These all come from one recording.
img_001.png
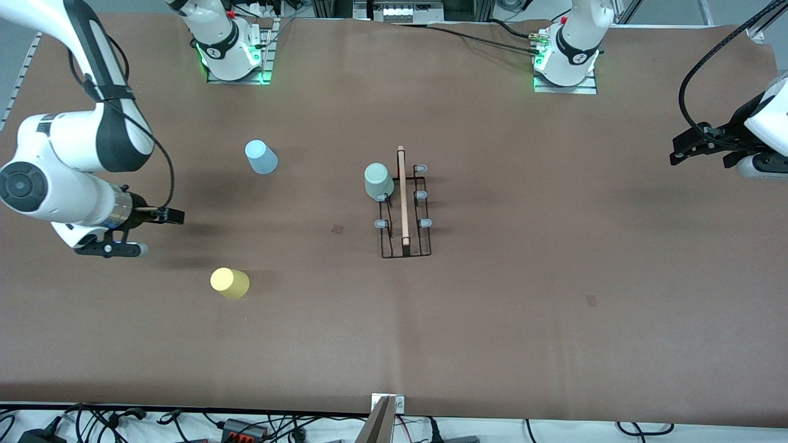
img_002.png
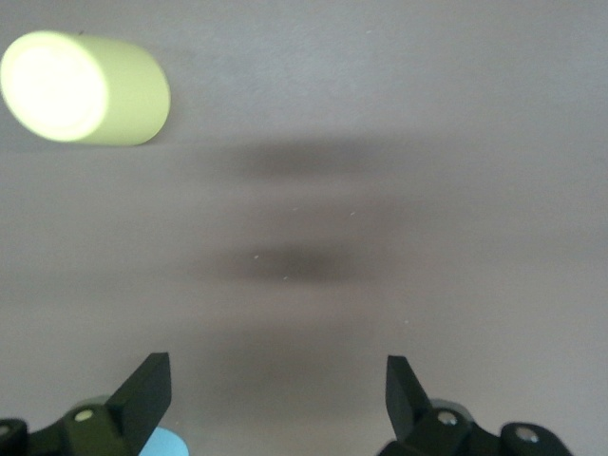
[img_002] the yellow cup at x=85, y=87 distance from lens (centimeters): 20
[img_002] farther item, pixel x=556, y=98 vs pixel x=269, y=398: pixel x=269, y=398
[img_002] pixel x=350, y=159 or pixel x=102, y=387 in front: pixel x=350, y=159
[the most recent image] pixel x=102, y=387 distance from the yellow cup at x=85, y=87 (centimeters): 29
